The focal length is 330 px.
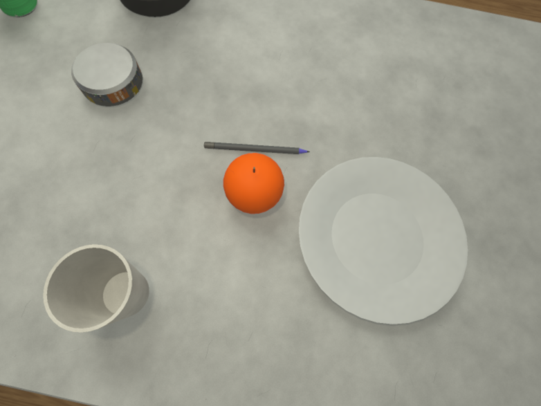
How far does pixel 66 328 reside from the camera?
0.905ft

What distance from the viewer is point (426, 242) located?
40.8cm

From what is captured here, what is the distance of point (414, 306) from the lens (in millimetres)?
371

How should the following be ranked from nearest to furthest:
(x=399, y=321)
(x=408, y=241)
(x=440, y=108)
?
(x=399, y=321), (x=408, y=241), (x=440, y=108)

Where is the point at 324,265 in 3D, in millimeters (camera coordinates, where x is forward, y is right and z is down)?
(383, 64, 74)

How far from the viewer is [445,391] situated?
35.9 cm

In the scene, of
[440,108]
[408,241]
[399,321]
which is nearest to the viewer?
[399,321]

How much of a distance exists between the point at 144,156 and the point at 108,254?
161mm

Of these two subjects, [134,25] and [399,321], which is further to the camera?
[134,25]

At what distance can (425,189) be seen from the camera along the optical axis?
41.9 centimetres

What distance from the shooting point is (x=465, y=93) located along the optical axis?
494 millimetres

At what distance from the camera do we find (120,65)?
17.11 inches

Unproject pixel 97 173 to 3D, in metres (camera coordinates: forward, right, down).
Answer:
(0.420, -0.224, -0.038)

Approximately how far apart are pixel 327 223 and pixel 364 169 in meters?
0.087

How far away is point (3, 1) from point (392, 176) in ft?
1.968

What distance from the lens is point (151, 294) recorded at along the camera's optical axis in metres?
0.375

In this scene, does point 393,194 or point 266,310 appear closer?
point 266,310

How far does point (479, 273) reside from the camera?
0.404 m

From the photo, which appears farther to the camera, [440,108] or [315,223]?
[440,108]

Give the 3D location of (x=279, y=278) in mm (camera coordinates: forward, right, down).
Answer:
(389, 11, 90)

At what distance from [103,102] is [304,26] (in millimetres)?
326

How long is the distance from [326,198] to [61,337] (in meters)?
0.341

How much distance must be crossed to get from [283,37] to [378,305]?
16.30 inches
